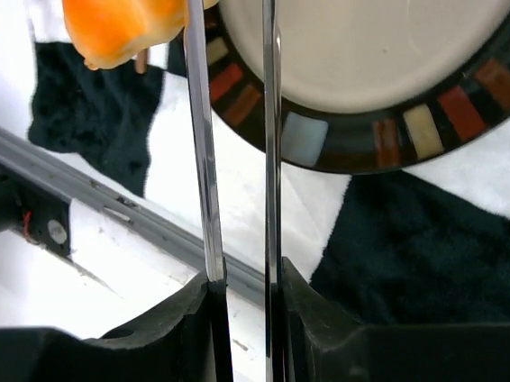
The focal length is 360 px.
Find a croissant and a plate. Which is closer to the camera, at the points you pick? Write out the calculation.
Croissant: pixel (109, 31), depth ≈ 13.5 cm
Plate: pixel (447, 89), depth ≈ 16.9 cm
Comparison: 13.5 < 16.9
Closer: croissant
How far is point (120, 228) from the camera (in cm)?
36.1
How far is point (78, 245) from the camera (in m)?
0.406
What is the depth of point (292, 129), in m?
0.212
